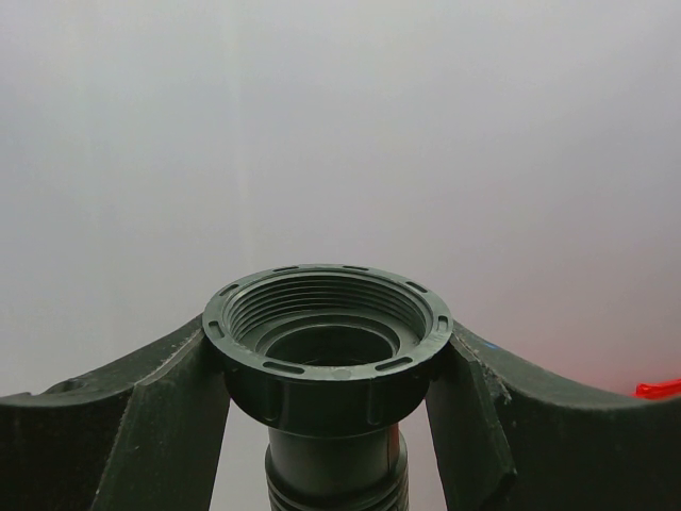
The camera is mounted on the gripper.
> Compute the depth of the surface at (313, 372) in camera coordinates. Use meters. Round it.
0.09 meters.
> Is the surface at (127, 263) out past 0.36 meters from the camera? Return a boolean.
True
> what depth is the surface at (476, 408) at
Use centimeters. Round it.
Looks like 9 centimeters.
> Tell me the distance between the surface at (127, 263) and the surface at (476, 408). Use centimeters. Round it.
That's roughly 56 centimeters.
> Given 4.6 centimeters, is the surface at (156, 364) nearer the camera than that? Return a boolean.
False
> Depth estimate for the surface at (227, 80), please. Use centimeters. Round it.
It's 56 centimeters away.
